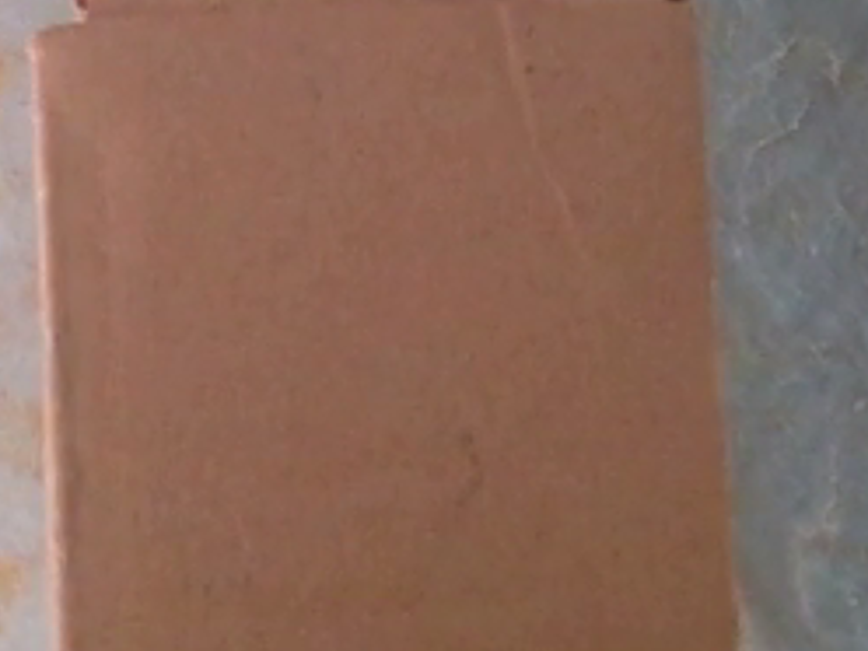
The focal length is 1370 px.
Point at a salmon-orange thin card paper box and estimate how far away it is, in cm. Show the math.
Location: (390, 460)
Opposite edges: (59, 613), (730, 582)
Size in pixels = √((730 - 59)² + (613 - 582)²) = 672 px
Real size ≈ 4.1 cm
Depth = focal length · real size / size in pixels = 1370 · 4.1 / 672 = 8.4 cm
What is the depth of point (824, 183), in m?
0.487
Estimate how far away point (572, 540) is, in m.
0.085
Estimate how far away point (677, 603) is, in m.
0.085
